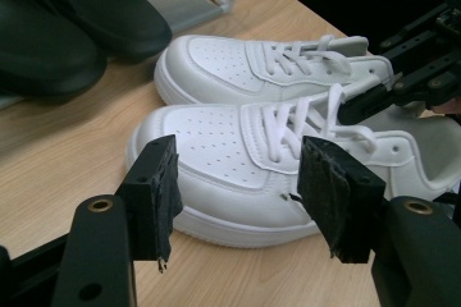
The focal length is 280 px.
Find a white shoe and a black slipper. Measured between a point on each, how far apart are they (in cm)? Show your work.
White shoe: pixel (211, 69), depth ≈ 23.8 cm
Black slipper: pixel (14, 46), depth ≈ 20.5 cm
Offset in the image plane ≈ 14.7 cm
Depth offset = 23.8 − 20.5 = 3.3 cm
Total distance = √(offset in the image plane² + depth offset²) = √(14.7² + 3.3²) = 15.1 cm
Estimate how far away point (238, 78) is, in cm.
24.1
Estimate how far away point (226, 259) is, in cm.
20.8
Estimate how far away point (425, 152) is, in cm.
21.9
